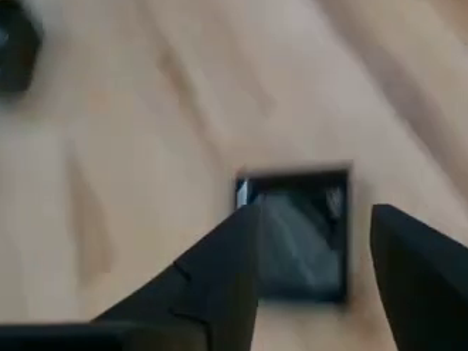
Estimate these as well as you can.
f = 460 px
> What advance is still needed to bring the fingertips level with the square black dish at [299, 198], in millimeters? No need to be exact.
103
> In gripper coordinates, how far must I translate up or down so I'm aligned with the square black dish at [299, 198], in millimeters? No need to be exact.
down by 48
